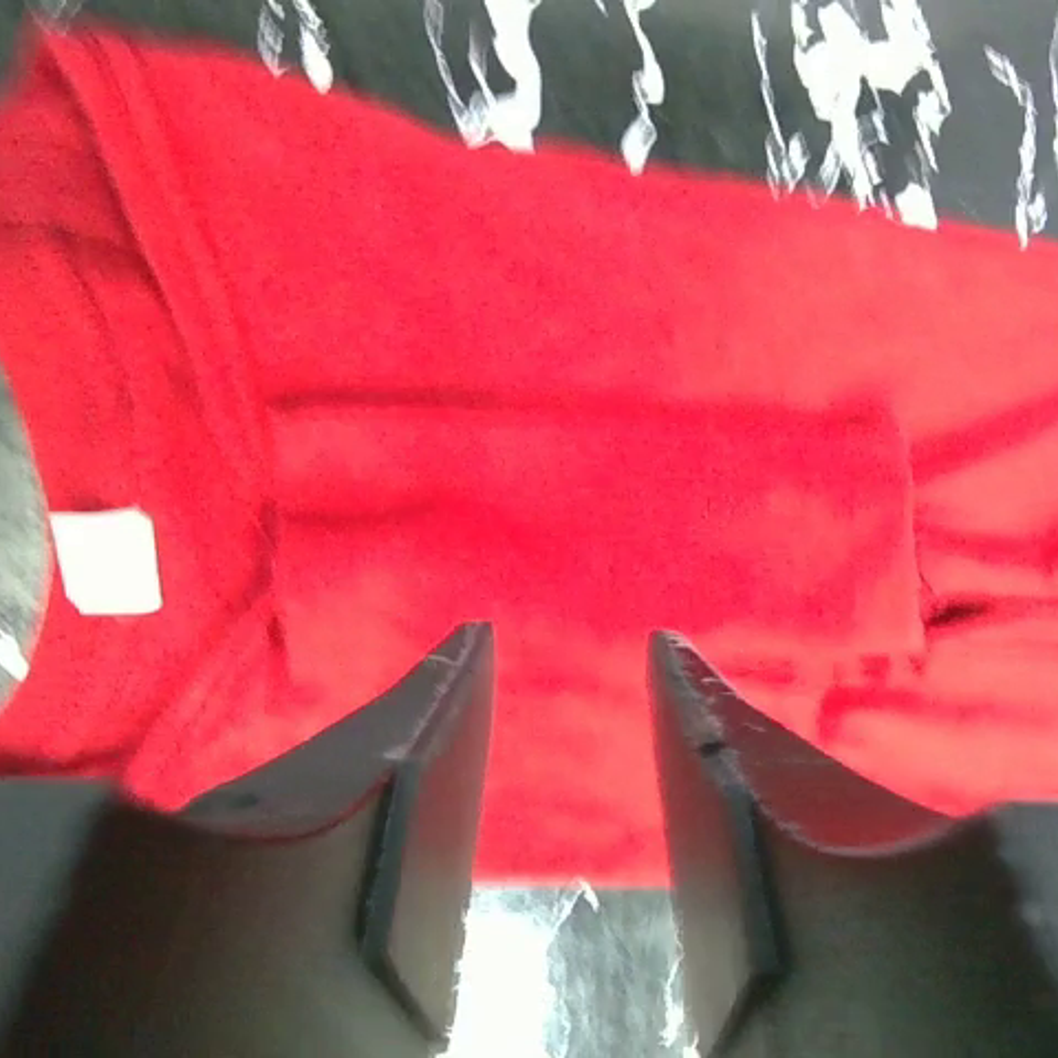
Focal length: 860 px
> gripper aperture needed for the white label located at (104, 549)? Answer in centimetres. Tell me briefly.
The white label located at (104, 549): about 2.5 cm.
